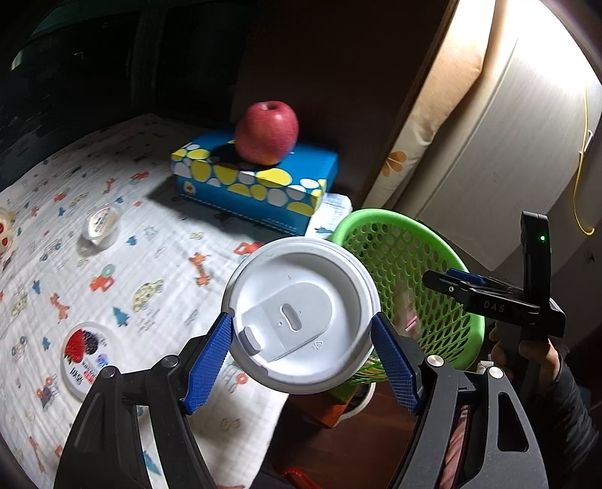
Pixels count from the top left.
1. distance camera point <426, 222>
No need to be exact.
631mm
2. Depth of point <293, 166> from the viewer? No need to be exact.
301mm
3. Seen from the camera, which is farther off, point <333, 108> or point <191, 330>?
Point <333, 108>
